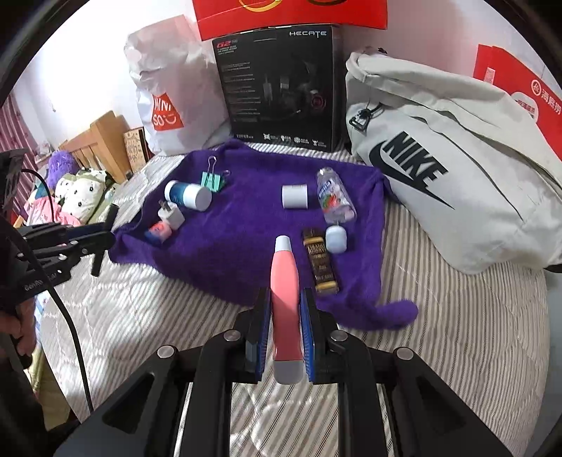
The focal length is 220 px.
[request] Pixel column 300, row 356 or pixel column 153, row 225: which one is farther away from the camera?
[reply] pixel column 153, row 225
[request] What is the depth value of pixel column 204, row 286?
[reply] 8.5 inches
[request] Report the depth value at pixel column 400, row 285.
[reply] 8.2 inches
